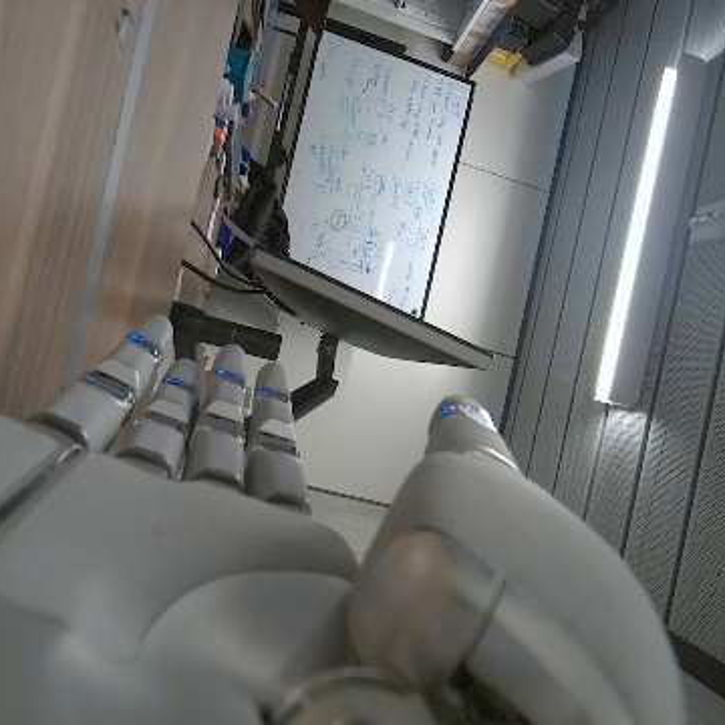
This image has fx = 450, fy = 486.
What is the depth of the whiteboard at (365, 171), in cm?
212.0
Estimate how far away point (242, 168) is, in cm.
149.9
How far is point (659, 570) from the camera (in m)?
1.466
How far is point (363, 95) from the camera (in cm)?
204.7
